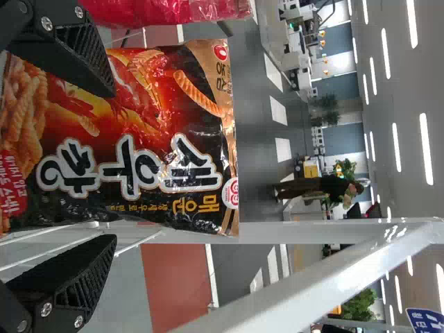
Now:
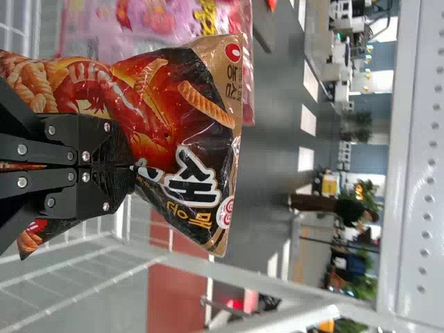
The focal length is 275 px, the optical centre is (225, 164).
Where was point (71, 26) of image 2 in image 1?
out of view
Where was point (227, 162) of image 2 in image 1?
moved
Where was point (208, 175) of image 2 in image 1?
moved
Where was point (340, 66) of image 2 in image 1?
[298, 54]
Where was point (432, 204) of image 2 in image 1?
out of view
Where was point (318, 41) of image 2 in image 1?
[273, 33]
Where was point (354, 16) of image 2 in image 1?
[301, 5]
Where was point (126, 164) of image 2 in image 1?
moved
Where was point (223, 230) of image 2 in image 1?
moved
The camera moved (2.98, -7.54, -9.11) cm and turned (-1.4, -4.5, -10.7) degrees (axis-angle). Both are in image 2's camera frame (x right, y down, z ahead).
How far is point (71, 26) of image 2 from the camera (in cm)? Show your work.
Same point in image 1: out of view, so can't triangulate
Depth by eye: about 28.1 cm
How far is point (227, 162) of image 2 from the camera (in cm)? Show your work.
Same point in image 1: it moved, so can't triangulate
Depth by eye: about 18.5 cm
